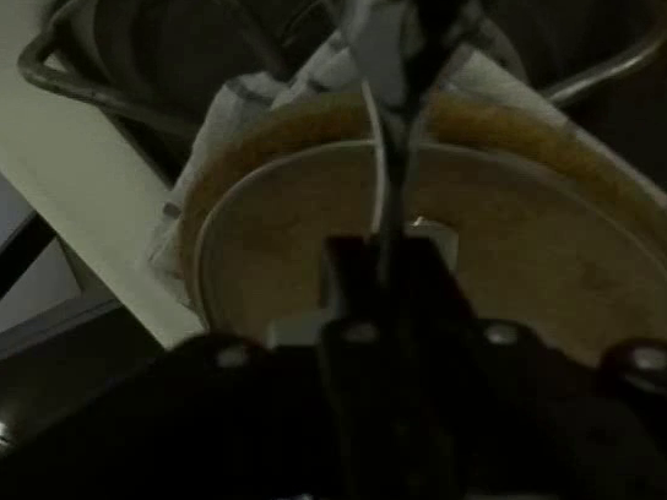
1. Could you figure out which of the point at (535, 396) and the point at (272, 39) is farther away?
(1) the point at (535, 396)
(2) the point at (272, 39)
(2)
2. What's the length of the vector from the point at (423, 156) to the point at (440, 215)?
2.0 cm.
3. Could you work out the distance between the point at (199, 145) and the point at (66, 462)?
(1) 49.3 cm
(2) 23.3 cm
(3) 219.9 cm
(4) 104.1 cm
(2)
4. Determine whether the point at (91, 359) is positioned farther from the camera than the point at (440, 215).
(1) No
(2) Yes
(2)
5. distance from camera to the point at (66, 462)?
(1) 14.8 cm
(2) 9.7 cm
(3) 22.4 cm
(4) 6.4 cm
(2)
